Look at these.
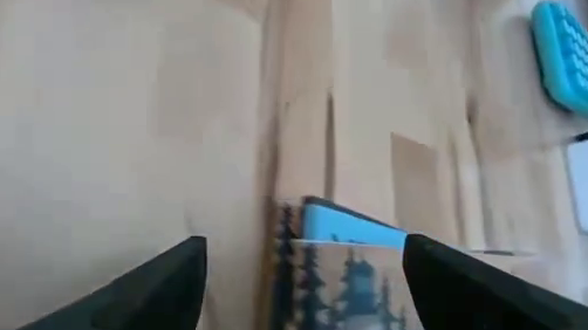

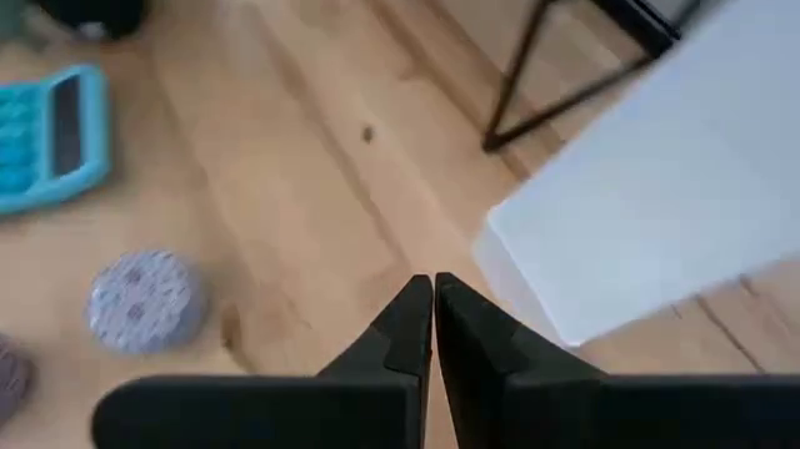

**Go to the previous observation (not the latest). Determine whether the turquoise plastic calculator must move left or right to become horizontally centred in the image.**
left

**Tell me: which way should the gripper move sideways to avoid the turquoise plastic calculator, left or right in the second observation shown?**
right

